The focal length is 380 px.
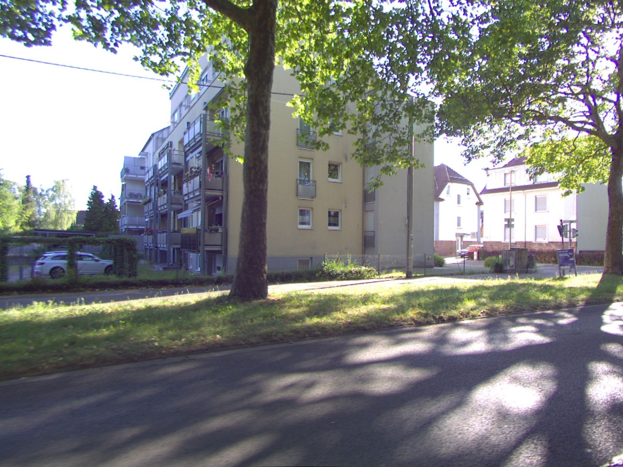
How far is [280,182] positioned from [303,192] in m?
1.58

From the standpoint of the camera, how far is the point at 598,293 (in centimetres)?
1087

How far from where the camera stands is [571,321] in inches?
288

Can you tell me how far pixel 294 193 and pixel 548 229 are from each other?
101 ft

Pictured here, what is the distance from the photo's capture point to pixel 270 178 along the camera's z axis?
20.7m

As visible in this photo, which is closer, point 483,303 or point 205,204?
point 483,303

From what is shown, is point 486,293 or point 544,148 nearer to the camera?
point 486,293

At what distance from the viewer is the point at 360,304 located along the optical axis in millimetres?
7888

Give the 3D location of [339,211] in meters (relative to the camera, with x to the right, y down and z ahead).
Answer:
(1.66, -1.28, 23.10)

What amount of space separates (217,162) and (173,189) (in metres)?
6.43

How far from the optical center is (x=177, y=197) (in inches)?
1059

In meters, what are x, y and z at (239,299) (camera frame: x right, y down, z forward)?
(-1.46, 1.28, 7.65)

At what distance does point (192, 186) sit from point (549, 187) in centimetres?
3604

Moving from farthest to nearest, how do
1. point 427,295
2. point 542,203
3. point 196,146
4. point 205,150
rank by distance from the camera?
1. point 542,203
2. point 205,150
3. point 196,146
4. point 427,295

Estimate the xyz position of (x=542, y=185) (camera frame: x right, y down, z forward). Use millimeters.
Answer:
(23432, -4728, 39452)

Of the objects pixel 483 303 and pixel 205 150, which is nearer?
pixel 483 303

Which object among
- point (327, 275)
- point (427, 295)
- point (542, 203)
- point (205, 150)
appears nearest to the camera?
point (427, 295)

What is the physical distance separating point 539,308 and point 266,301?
20.1 feet

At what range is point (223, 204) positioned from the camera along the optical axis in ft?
64.1

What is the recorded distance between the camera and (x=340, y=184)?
23.1 metres

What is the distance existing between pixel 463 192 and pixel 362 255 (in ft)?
121

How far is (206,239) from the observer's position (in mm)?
19180

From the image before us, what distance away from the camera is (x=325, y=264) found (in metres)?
16.7
